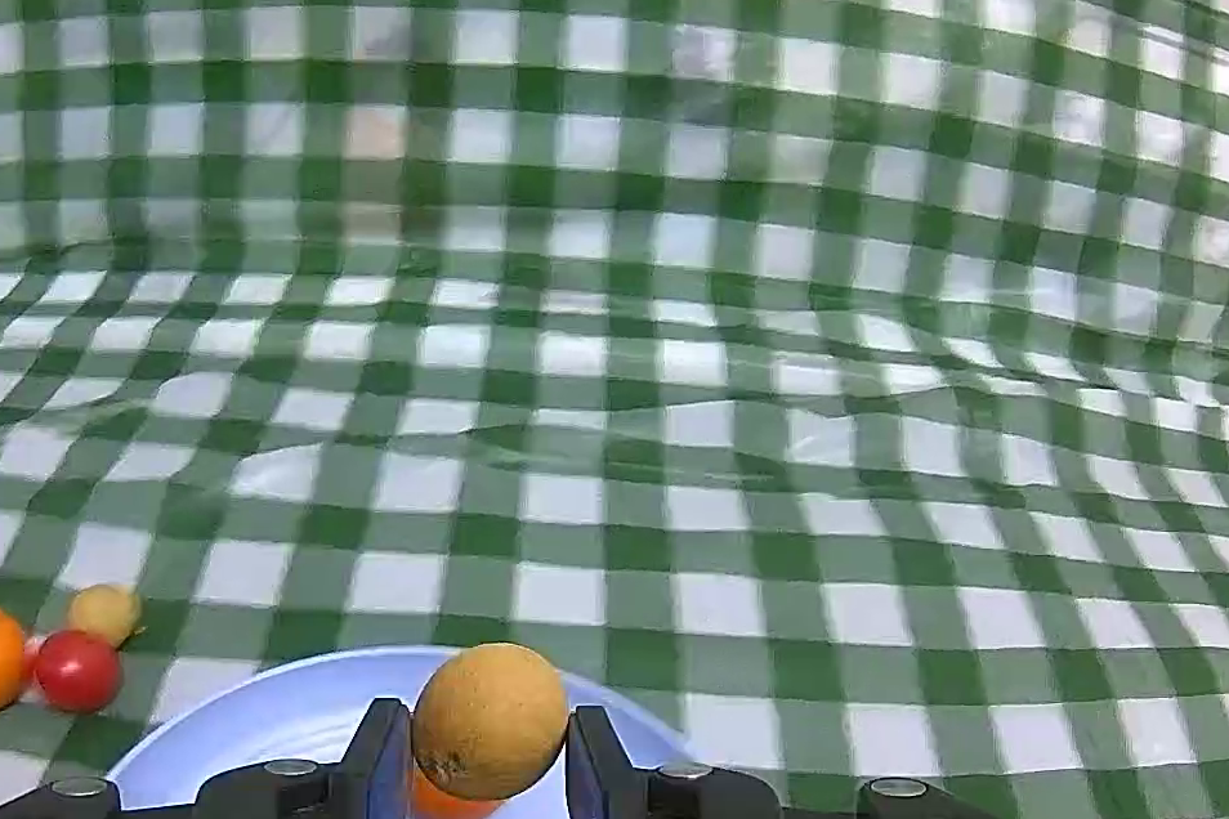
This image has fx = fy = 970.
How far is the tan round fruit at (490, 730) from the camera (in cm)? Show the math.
Physical span: about 2.3 cm
Edge pixels: (490, 644), (490, 799)
Span in the image = 799 - 644 = 155 px
Distance = focal length * physical span / span in the image = 970 * 2.3 / 155 = 14.4 cm
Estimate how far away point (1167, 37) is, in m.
0.44
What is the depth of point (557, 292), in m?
0.54
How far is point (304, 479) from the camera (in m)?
0.40
